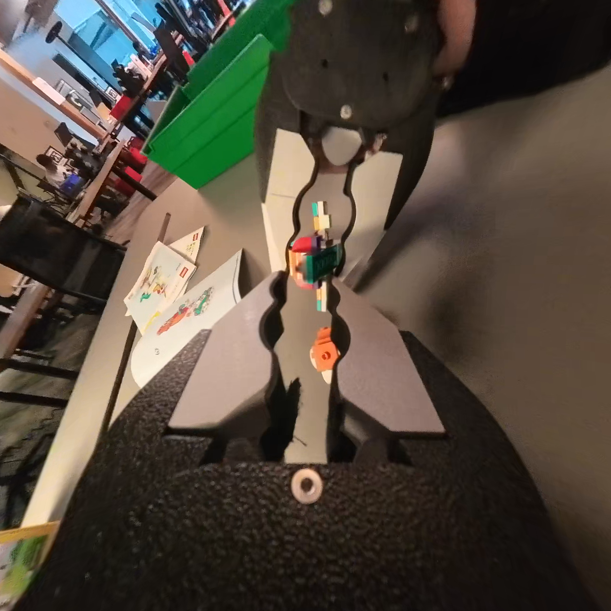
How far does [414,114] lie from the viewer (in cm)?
13.5

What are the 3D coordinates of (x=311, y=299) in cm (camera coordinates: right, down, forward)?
(0.5, -0.5, 22.3)

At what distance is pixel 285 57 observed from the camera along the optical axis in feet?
0.422

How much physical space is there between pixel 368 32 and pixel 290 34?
3.7 centimetres

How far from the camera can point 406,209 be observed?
206mm

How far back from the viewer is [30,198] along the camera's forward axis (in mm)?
1527

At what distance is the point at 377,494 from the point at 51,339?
5272mm

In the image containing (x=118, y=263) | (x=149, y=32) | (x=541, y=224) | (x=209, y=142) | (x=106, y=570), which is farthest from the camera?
(x=149, y=32)

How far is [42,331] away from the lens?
2.832 m

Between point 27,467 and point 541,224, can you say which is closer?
point 541,224

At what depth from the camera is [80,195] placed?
2.648 metres

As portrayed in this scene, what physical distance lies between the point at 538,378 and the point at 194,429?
14.9 centimetres

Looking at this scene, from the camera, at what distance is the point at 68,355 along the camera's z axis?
3056 mm

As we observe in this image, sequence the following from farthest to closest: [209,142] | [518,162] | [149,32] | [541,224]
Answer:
1. [149,32]
2. [209,142]
3. [518,162]
4. [541,224]

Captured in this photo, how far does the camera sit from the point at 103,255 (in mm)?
1856

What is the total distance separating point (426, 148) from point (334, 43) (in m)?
0.067

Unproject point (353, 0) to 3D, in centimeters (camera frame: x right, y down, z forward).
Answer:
(2.2, -13.8, 11.8)

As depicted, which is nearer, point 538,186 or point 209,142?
point 538,186

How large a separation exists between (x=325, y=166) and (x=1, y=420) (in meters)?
5.659

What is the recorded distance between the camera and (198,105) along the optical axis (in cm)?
35.5

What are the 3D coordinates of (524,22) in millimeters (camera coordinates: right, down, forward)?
(137, -177, 164)

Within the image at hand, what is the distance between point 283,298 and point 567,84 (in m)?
0.241

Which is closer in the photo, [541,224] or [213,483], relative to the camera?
[213,483]
